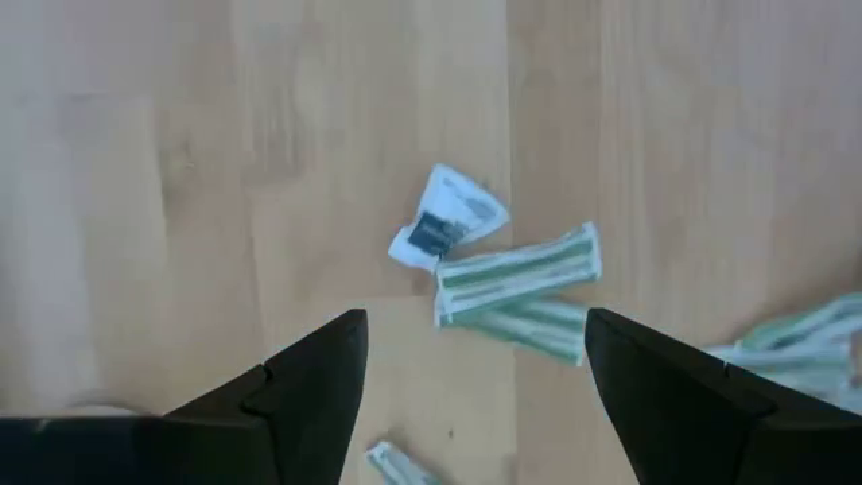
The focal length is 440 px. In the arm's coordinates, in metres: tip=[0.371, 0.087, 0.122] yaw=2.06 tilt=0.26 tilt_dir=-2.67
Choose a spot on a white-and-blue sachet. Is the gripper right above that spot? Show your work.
White-and-blue sachet: at (445, 224)
Where the gripper would land: (454, 262)
Offset right in the picture ≈ -0.004 m
Offset up in the picture ≈ 0.019 m
Picture right, in the arm's axes = (cos(yaw), sin(yaw)) = (cos(2.06), sin(2.06)) = (-0.470, 0.883)
Picture up, in the arm's axes = (-sin(yaw), cos(yaw)) = (-0.883, -0.470)
Move = offset right × picture right + offset up × picture up = -0.004 × (-0.470, 0.883) + 0.019 × (-0.883, -0.470) = (-0.015, -0.012) m
New position = tip + move = (0.371, 0.087) + (-0.015, -0.012) = (0.356, 0.075) m
Distance to move = √((-0.015)² + (-0.012)²) = 0.019 m
Lined up (within 0.02 m)? 0.019 < 0.02, so yes
